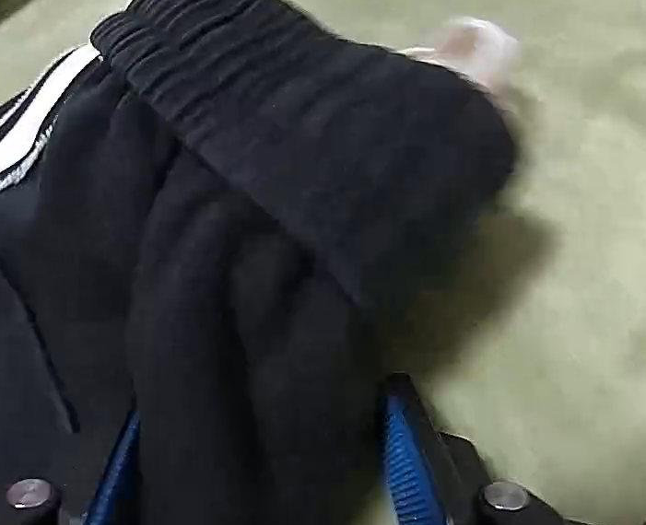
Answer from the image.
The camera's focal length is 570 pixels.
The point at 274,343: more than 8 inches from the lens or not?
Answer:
nope
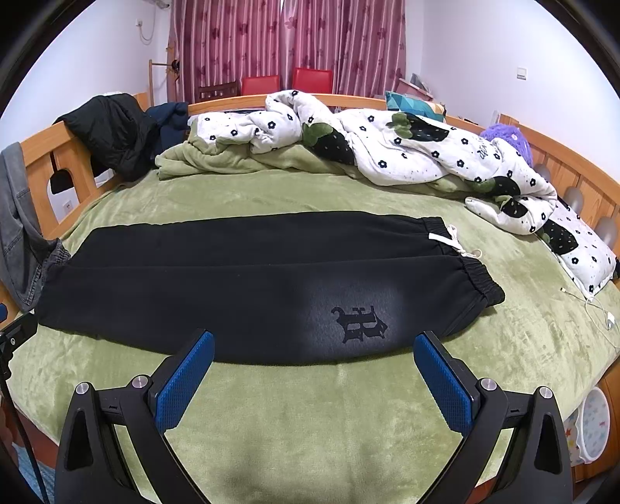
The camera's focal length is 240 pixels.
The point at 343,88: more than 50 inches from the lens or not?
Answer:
yep
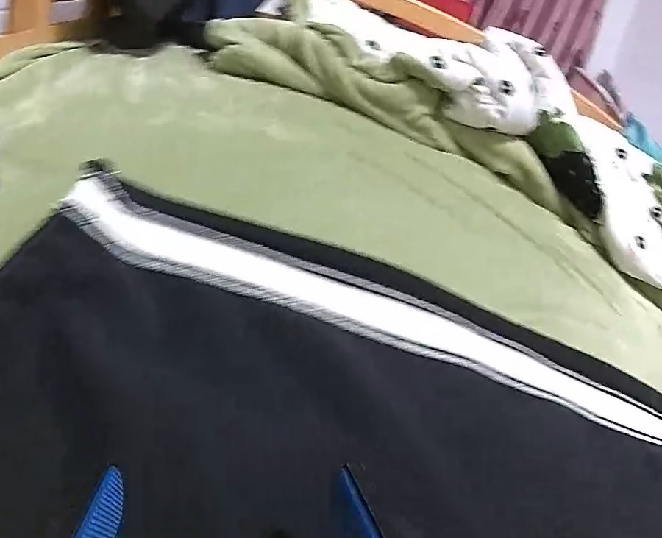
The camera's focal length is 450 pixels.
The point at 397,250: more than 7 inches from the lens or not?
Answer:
yep
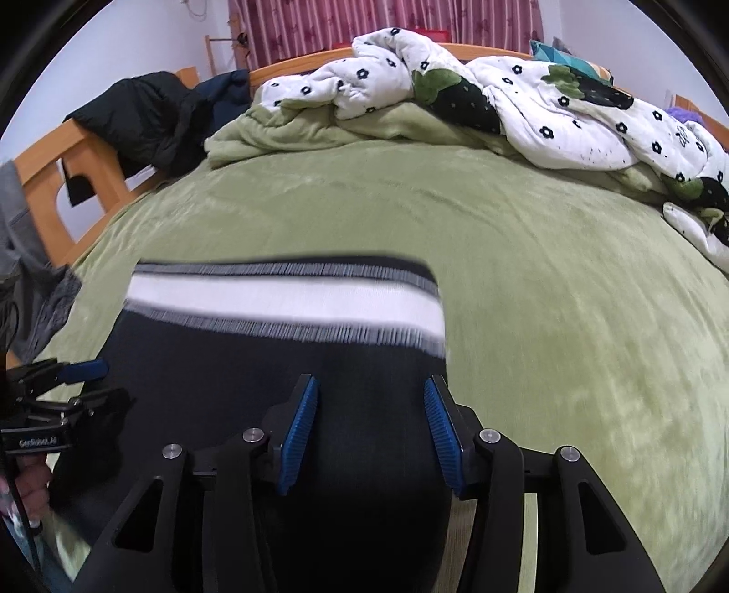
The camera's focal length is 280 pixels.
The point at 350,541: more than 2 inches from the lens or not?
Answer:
yep
